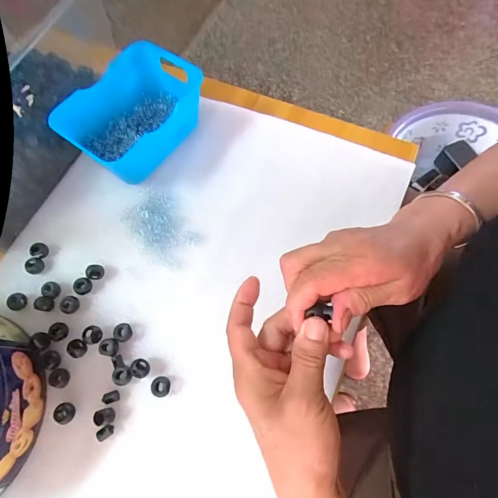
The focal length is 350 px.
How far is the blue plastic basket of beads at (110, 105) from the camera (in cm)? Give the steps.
Edges: (88, 155), (185, 59)
Real size ≈ 15.7 cm
Size in the image = √((185 - 88)² + (155 - 59)²) = 136 px
Distance = focal length · real size / size in the image = 350 · 15.7 / 136 = 40.4 cm
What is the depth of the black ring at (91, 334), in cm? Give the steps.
Edges: (81, 335), (102, 335)
Real size ≈ 2.0 cm
Size in the image = 102 - 81 = 21 px
Distance = focal length · real size / size in the image = 350 · 2.0 / 21 = 33.3 cm
